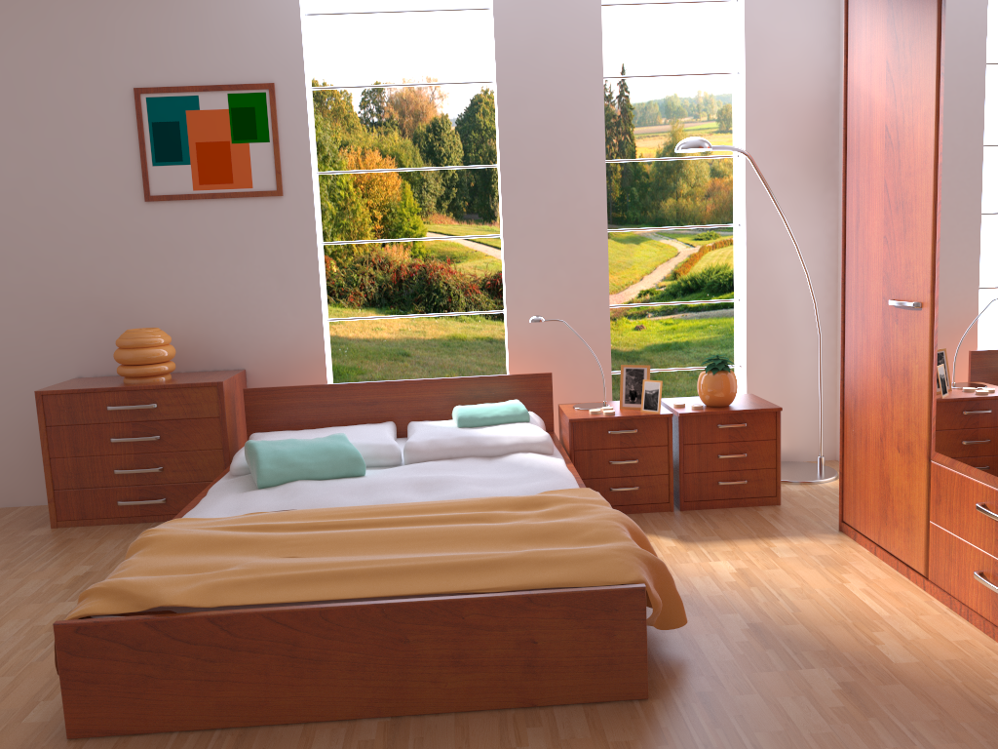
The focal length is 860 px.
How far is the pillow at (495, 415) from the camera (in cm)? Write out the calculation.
Endpoints: (453, 419), (528, 411)
Actual span ~ 33.5 cm
Span in the image = sqrt((528 - 453)**2 + (419 - 411)**2) = 75 px
Distance = focal length * actual span / span in the image = 860 * 33.5 / 75 = 384.1 cm
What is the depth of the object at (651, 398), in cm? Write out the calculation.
Endpoints: (652, 380), (650, 412)
Actual span ~ 13.5 cm
Span in the image = sqrt((652 - 650)**2 + (412 - 380)**2) = 32 px
Distance = focal length * actual span / span in the image = 860 * 13.5 / 32 = 362.8 cm
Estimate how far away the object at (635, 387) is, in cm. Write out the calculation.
Endpoints: (635, 364), (634, 409)
Actual span ~ 19.2 cm
Span in the image = sqrt((635 - 634)**2 + (409 - 364)**2) = 45 px
Distance = focal length * actual span / span in the image = 860 * 19.2 / 45 = 366.9 cm
